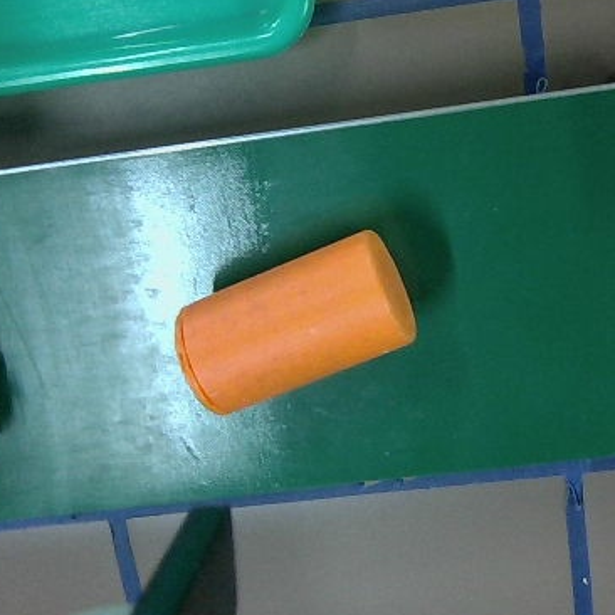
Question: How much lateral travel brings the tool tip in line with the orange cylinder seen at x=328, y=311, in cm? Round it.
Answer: Left 4 cm

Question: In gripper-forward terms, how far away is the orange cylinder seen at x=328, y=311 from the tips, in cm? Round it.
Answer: 13 cm

